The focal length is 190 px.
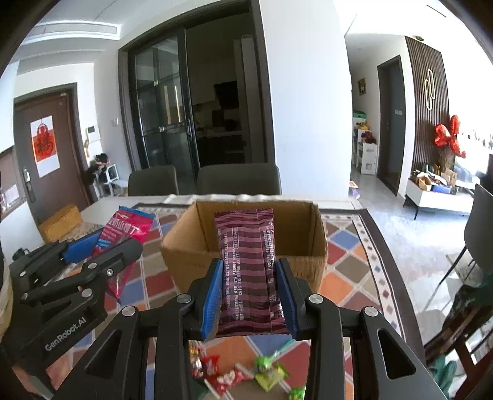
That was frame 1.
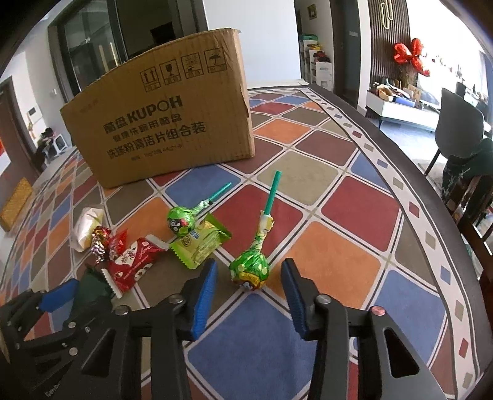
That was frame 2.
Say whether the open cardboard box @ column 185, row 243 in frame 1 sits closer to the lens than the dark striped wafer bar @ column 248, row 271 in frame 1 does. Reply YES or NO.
NO

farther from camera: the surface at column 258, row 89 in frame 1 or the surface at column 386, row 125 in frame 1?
Between the surface at column 258, row 89 in frame 1 and the surface at column 386, row 125 in frame 1, the one lying at greater depth is the surface at column 386, row 125 in frame 1.

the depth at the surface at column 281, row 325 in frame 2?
The surface at column 281, row 325 in frame 2 sits 0.10 m from the camera.

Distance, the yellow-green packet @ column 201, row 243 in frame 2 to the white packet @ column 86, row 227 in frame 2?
The distance separating the yellow-green packet @ column 201, row 243 in frame 2 and the white packet @ column 86, row 227 in frame 2 is roughly 0.15 m.

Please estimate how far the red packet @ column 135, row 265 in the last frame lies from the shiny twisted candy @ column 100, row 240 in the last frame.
A string stretched from the red packet @ column 135, row 265 in the last frame to the shiny twisted candy @ column 100, row 240 in the last frame would measure 0.06 m.

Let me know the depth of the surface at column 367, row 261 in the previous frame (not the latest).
The camera is separated from the surface at column 367, row 261 in the previous frame (not the latest) by 0.37 m.

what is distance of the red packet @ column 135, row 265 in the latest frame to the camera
Looking through the camera, the red packet @ column 135, row 265 in the latest frame is about 0.12 m away.

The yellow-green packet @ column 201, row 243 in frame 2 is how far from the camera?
The distance between the lens and the yellow-green packet @ column 201, row 243 in frame 2 is 0.13 m.

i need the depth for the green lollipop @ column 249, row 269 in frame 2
The z-distance from the camera to the green lollipop @ column 249, row 269 in frame 2 is 0.11 m.

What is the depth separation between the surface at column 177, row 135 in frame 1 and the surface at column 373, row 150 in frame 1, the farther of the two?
Along the depth axis, the surface at column 373, row 150 in frame 1 lies beyond the surface at column 177, row 135 in frame 1 by 1.11 m.

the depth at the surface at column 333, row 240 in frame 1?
The range from the camera to the surface at column 333, row 240 in frame 1 is 0.45 m.

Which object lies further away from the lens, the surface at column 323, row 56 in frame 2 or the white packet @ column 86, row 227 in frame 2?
Of the surface at column 323, row 56 in frame 2 and the white packet @ column 86, row 227 in frame 2, the one farther from the camera is the surface at column 323, row 56 in frame 2.

